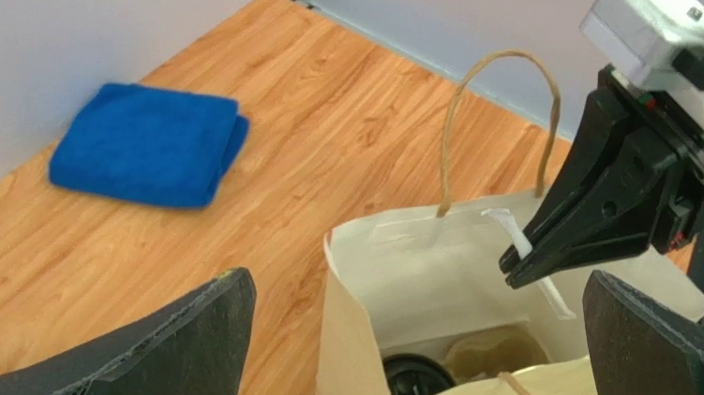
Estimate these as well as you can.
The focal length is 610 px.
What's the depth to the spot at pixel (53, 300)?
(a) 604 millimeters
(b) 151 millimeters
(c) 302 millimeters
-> (a)
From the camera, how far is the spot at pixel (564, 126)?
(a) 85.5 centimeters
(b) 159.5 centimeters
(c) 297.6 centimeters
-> (a)
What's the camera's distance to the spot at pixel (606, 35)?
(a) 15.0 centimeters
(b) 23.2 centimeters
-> (b)
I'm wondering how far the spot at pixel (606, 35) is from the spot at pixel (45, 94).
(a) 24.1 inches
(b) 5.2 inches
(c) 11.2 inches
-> (a)
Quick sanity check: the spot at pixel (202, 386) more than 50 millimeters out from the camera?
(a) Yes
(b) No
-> (a)
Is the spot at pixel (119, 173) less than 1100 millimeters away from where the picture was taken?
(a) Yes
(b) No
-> (a)
